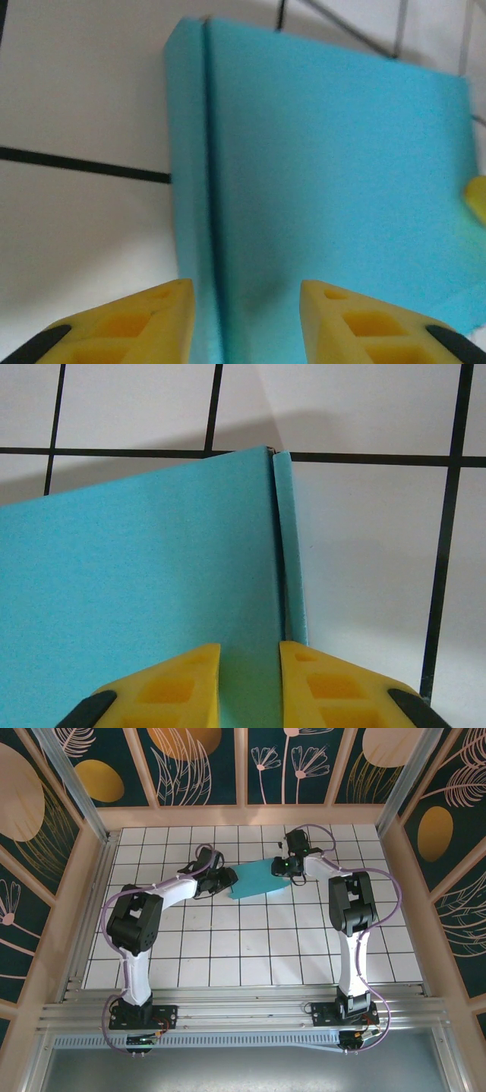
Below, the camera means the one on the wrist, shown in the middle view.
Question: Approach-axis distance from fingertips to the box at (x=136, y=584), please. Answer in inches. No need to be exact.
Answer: 1 inch

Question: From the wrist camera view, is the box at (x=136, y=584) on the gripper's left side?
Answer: yes

